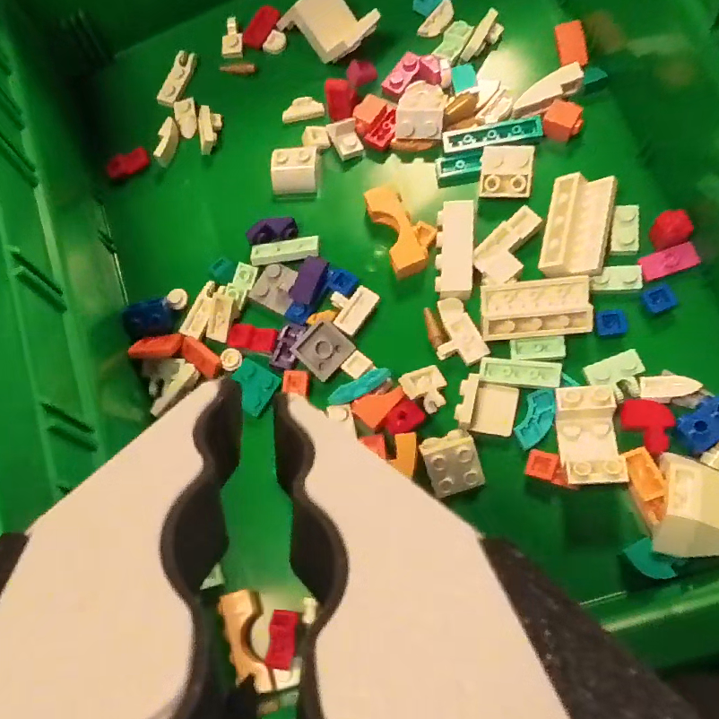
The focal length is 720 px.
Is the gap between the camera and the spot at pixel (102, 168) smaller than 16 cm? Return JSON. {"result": false}
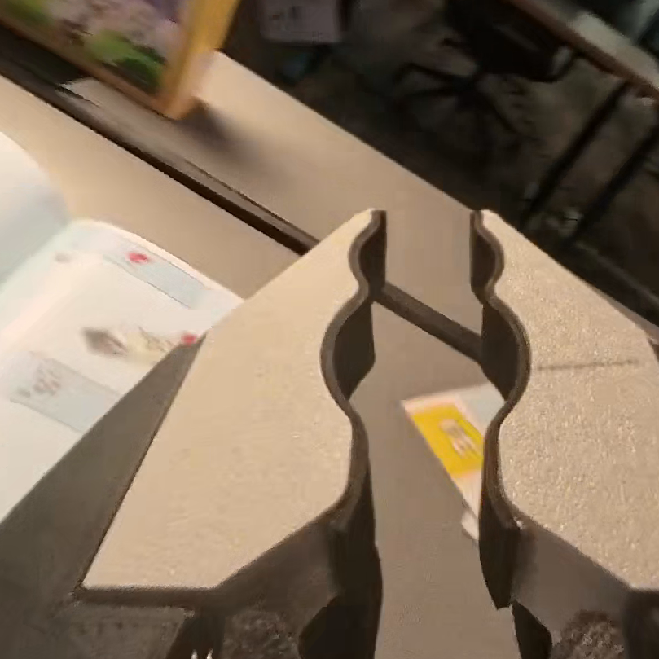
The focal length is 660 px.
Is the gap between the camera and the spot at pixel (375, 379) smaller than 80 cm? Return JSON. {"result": true}
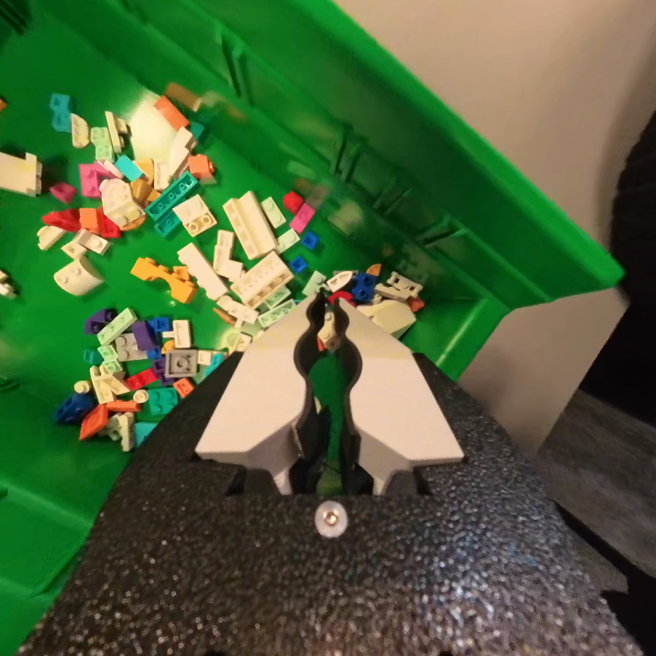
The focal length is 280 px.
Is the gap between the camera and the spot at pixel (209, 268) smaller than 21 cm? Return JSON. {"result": true}
